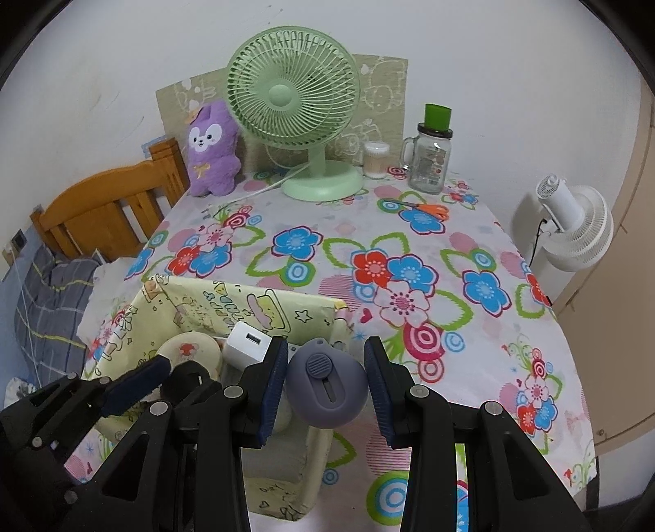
Checking: how far is the surface at (455, 372) from my camera right now? -> Roughly 23.4 cm
What depth would a depth sensor at the camera report for the surface at (228, 122)? -> Roughly 43.9 cm
From the camera, how far is the surface at (501, 222)? -> Roughly 68.7 cm
i need the depth for the surface at (196, 90) -> Roughly 41.1 cm
In terms of depth, which comes first from the camera: the surface at (398, 217) or the surface at (345, 282)? -> The surface at (345, 282)
How far is the surface at (501, 222) away from the surface at (455, 372)? -> Roughly 70.8 cm
Along the viewing direction, how far away is the surface at (347, 72)? -> Roughly 26.1 cm
